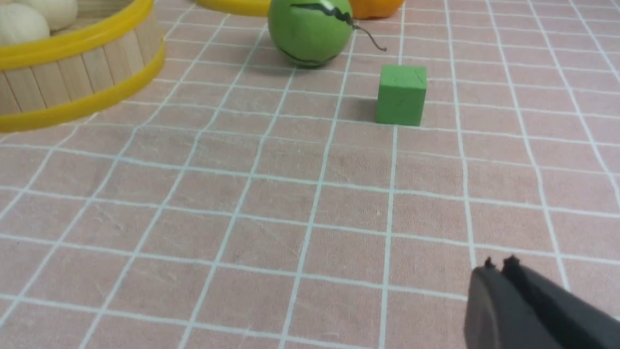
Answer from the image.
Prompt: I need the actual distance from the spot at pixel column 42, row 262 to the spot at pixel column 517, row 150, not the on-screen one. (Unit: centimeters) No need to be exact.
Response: 32 centimeters

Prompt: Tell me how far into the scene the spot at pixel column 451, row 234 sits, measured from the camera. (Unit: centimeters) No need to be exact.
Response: 30 centimeters

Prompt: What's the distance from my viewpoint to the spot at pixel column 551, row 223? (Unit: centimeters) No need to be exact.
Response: 30 centimeters

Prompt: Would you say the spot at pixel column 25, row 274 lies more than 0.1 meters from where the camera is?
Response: Yes

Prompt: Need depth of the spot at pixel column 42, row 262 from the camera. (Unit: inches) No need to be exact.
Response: 11 inches

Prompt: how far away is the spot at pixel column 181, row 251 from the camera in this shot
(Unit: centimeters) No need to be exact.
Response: 29 centimeters

